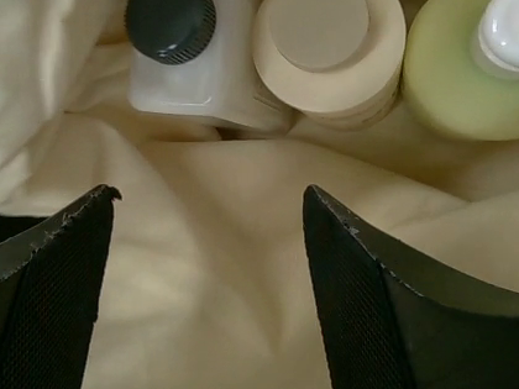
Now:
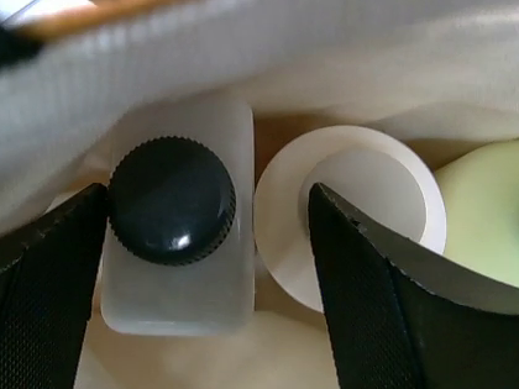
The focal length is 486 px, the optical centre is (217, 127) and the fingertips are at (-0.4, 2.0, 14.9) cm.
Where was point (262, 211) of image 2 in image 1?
[256, 32]
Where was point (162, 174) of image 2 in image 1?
[162, 1]
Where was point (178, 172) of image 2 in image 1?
out of view
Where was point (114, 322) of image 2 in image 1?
[138, 104]
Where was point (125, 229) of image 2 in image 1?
[137, 36]
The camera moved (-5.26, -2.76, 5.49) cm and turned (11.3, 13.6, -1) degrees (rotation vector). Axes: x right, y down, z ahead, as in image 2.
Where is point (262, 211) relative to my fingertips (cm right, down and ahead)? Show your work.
Same point in image 1: (256, 32)
Lens distortion: small
Corrected for the turn = (256, 32) rotated by (-11.3, -13.6, 1) degrees = (141, 129)
Parallax in x = 141 - 262 = -121 px
Pixels from centre = 141 - 217 = -76 px
Depth = (focal length * move right - pixels from centre * move ahead) / parallax = (486 * (-5.26) - (-76) * 5.49) / (-121) = (-2556.36 - (-417.24)) / (-121) = -2139.12 / (-121) = 17.7 cm
Right of the camera = (x - centre x) * depth / focal length = (262 - 217) * 17.7 / 486 = 1.6 cm
Down from the camera = (y - centre y) * depth / focal length = (211 - 127) * 17.7 / 486 = 3.1 cm
Offset = (right, down, depth) - fingertips = (1.6, 3.1, 17.7) - (-0.4, 2.0, 14.9) = (2.0, 1.1, 2.8) cm
Between the fingers? no
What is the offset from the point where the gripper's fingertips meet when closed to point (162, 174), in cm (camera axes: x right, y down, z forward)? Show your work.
Same point in image 1: (162, 1)
Lens distortion: small
Corrected for the turn = (162, 1) rotated by (-11.3, -13.6, 1) degrees = (45, 94)
Parallax in x = 45 - 162 = -117 px
Pixels from centre = 45 - 217 = -172 px
Depth = (focal length * move right - pixels from centre * move ahead) / parallax = (486 * (-5.26) - (-172) * 5.49) / (-117) = (-2556.36 - (-944.28)) / (-117) = -1612.08 / (-117) = 13.8 cm
Right of the camera = (x - centre x) * depth / focal length = (162 - 217) * 13.8 / 486 = -1.6 cm
Down from the camera = (y - centre y) * depth / focal length = (174 - 127) * 13.8 / 486 = 1.3 cm
Offset = (right, down, depth) - fingertips = (-1.6, 1.3, 13.8) - (-0.4, 2.0, 14.9) = (-1.2, -0.7, -1.1) cm
Between the fingers? maybe
